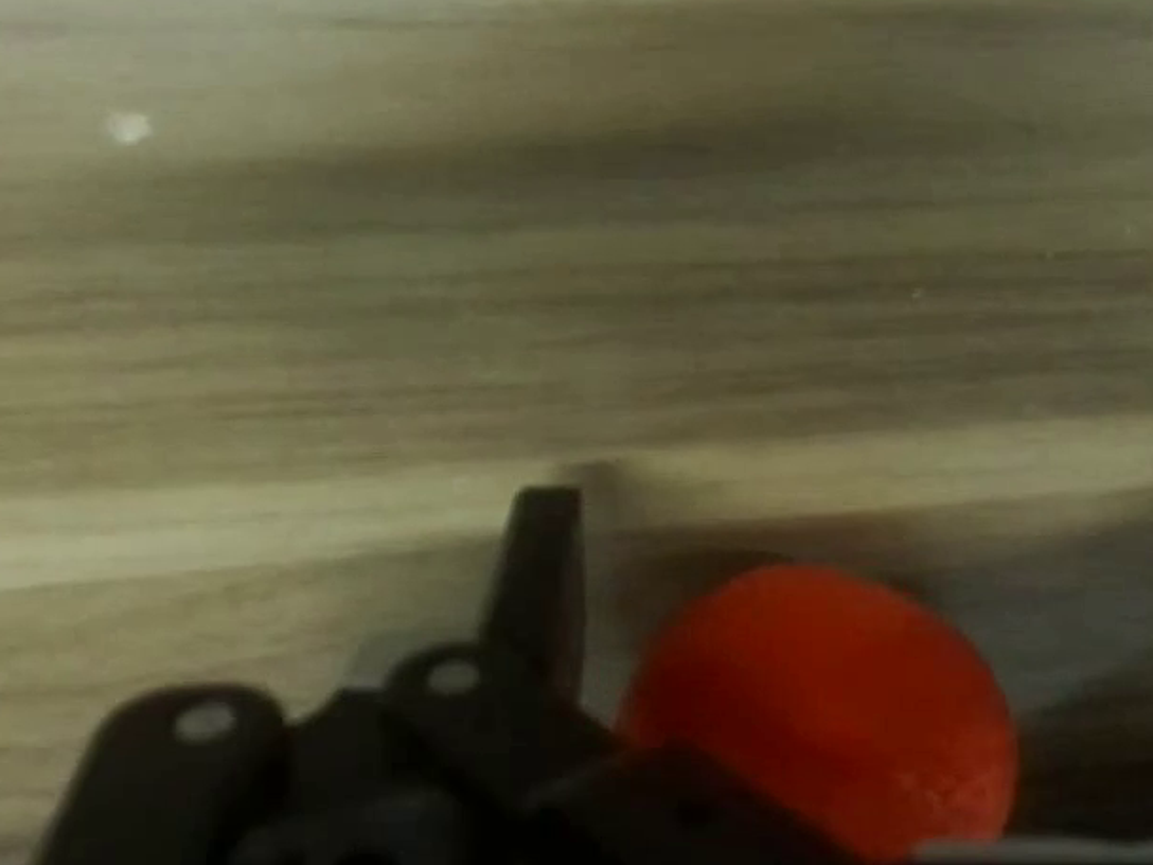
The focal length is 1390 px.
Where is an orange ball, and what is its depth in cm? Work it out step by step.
Location: (813, 682)
Endpoints: (673, 621), (1013, 791)
Size in the image = √((1013 − 673)² + (791 − 621)²) = 380 px
True size ≈ 4.2 cm
Depth = focal length × true size / size in the image = 1390 × 4.2 / 380 = 15.4 cm
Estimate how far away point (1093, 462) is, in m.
0.17
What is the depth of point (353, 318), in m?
0.16
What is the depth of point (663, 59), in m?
0.15
